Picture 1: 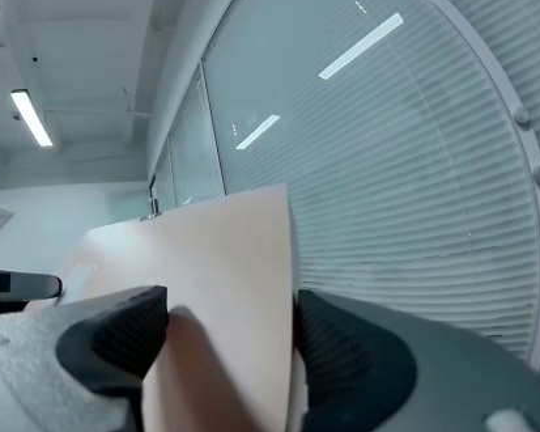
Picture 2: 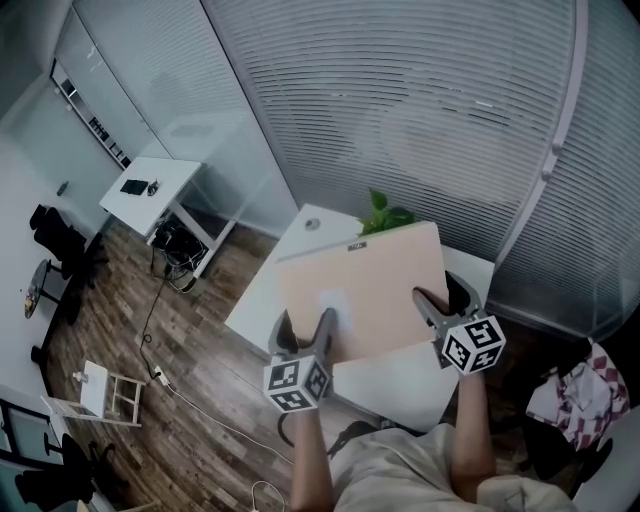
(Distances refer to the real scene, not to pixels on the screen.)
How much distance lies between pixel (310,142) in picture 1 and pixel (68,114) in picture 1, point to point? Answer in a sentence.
The direct distance between pixel (310,142) in picture 1 and pixel (68,114) in picture 1 works out to 3.85 m.

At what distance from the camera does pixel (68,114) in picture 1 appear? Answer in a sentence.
The camera's distance to pixel (68,114) in picture 1 comes out to 1.90 m.

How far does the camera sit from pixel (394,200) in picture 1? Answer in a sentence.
The camera is separated from pixel (394,200) in picture 1 by 0.45 m.

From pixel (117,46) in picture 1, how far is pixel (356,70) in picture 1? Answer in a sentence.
The distance separating pixel (117,46) in picture 1 and pixel (356,70) in picture 1 is roughly 2.64 m.

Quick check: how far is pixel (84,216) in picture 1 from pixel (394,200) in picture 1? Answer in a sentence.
Measured point to point, pixel (84,216) in picture 1 and pixel (394,200) in picture 1 are 4.34 m apart.

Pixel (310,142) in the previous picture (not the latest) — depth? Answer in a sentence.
The camera's distance to pixel (310,142) in the previous picture (not the latest) comes out to 0.61 m.

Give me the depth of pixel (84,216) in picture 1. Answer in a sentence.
From where the picture was taken, pixel (84,216) in picture 1 is about 2.69 m away.

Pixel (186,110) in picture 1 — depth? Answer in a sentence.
As far as I can tell, pixel (186,110) in picture 1 is 1.44 m from the camera.

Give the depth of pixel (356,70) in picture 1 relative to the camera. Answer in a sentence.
Pixel (356,70) in picture 1 appears at a camera distance of 0.44 m.

